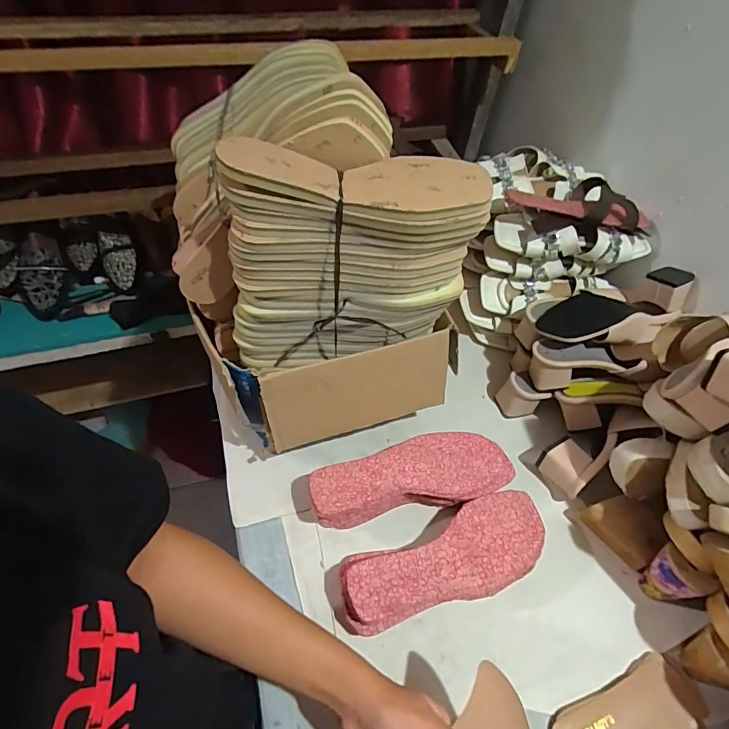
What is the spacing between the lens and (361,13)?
79.1cm

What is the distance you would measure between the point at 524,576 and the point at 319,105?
1.832ft

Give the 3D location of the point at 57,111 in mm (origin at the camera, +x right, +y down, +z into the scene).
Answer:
(-624, -513, 904)

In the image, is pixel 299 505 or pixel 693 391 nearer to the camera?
pixel 693 391

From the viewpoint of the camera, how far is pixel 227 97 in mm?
545

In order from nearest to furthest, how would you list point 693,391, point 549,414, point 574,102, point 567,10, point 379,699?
point 379,699, point 693,391, point 549,414, point 567,10, point 574,102

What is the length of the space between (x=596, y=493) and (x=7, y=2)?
1.323 meters

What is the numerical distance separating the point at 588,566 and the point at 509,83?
2.986 feet

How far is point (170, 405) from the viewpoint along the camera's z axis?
1.334m

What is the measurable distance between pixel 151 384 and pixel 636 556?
1153mm

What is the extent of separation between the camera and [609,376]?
63.7 cm

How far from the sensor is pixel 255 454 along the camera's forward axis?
0.601 meters

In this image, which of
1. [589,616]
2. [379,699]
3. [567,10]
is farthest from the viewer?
[567,10]

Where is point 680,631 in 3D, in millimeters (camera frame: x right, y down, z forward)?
(368, 311, 519)

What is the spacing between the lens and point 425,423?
65.9 cm

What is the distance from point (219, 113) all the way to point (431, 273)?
1.094 feet

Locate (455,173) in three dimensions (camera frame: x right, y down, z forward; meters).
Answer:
(0.082, -0.173, 0.402)

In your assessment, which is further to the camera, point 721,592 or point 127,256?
point 127,256

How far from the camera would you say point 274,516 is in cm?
55.6

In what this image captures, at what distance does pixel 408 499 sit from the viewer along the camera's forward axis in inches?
23.12

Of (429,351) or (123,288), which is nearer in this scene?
(429,351)

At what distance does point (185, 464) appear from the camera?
137.4 centimetres

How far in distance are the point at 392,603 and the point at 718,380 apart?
0.379 m
